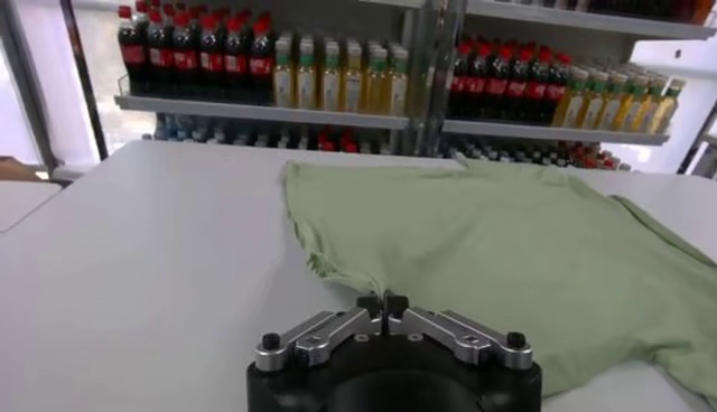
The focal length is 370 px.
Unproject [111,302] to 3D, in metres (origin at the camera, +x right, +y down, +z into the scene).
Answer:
(-0.226, 0.083, 0.335)

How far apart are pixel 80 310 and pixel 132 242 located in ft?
0.340

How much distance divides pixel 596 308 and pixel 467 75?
965mm

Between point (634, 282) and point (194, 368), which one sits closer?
point (194, 368)

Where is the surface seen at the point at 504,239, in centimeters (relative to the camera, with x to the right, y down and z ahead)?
(19.5, 3.6, 49.3)

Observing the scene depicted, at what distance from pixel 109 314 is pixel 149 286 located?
0.138ft

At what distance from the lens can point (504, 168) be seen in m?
0.707

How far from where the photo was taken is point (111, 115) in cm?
162.6

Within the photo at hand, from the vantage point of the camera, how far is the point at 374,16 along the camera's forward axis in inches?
52.75

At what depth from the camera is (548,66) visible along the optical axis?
1196 mm

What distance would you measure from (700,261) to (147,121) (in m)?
1.881

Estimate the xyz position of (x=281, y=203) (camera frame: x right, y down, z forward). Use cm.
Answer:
(-10.7, -1.2, 51.7)

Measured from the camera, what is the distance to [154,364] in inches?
11.30

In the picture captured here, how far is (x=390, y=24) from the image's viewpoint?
1.365 m

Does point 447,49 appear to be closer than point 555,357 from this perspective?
No

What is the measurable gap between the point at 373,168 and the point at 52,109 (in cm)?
184.5

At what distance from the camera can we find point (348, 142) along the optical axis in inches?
50.38

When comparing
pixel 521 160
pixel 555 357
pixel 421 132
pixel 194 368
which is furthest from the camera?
pixel 521 160

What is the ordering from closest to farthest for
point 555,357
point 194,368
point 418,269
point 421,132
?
1. point 194,368
2. point 555,357
3. point 418,269
4. point 421,132

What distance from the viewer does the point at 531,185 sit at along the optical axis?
0.649 metres

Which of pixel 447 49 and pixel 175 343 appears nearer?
pixel 175 343

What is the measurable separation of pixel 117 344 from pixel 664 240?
689 millimetres

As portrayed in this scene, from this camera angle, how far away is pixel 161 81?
109.4 cm
